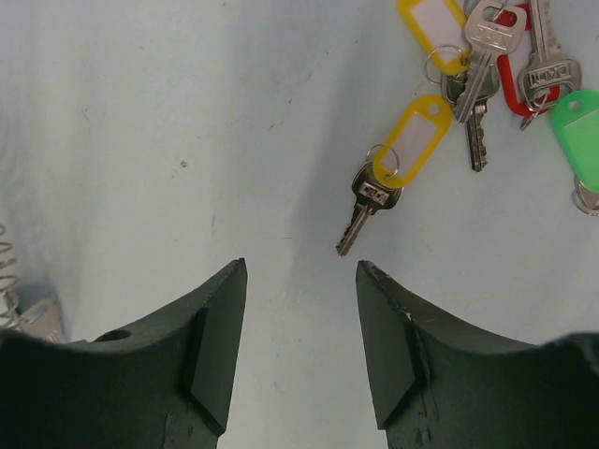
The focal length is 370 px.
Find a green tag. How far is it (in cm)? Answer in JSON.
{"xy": [575, 119], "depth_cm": 15.9}
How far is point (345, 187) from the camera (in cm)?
19.4
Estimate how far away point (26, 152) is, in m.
0.23
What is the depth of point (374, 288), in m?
0.11
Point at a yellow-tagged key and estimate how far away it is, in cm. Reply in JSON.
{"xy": [427, 121], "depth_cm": 17.8}
